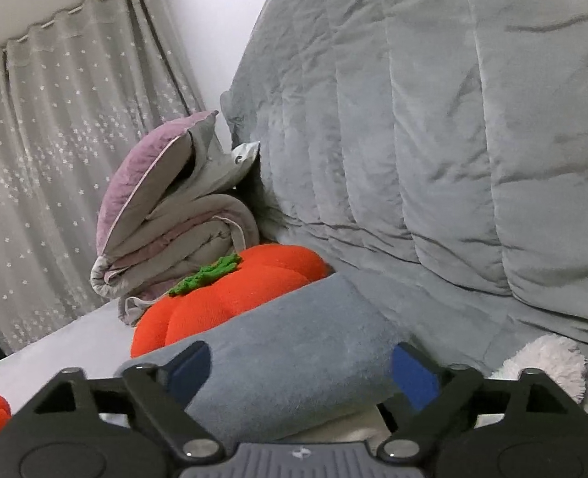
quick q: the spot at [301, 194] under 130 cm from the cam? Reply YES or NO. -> YES.
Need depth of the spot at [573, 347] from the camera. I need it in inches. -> 7.2 in.
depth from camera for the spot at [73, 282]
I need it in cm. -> 212.6 cm.
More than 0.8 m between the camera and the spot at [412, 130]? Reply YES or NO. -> NO.
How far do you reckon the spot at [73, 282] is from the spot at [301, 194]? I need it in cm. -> 219.1 cm.
